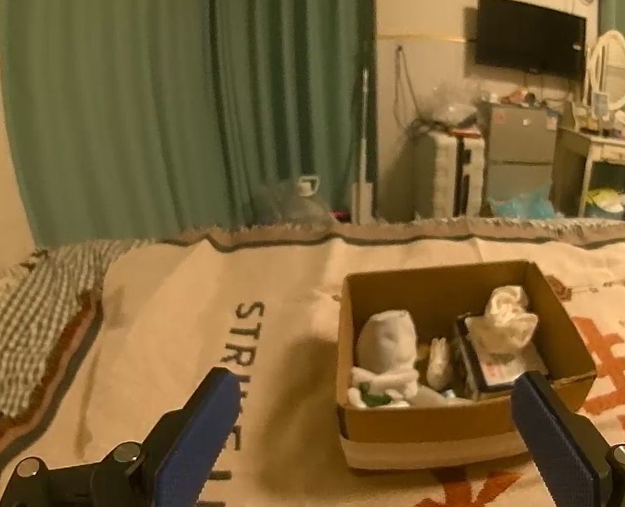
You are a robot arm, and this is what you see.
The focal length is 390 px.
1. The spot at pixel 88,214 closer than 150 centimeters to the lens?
yes
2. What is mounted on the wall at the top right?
It is a black flat-screen TV.
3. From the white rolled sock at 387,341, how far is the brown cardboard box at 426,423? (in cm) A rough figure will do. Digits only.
12
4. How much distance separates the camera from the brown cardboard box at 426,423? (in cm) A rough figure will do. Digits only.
25
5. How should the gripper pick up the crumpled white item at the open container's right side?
Come down from above and pinch its raised top gently, keeping clear of the container's walls.
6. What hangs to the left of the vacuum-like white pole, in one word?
Curtain
